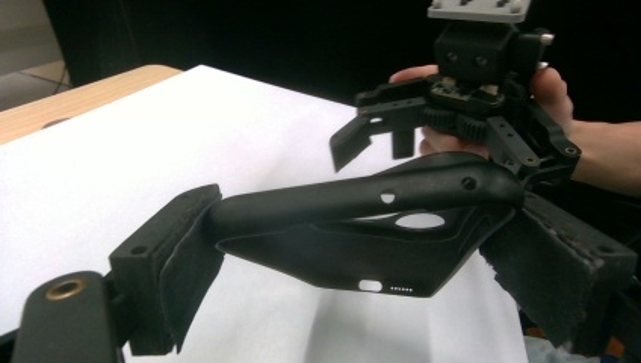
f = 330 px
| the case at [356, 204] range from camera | 7.7 cm |
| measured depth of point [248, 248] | 9.7 cm |
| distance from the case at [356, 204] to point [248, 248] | 3.8 cm |
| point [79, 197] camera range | 28.5 cm |
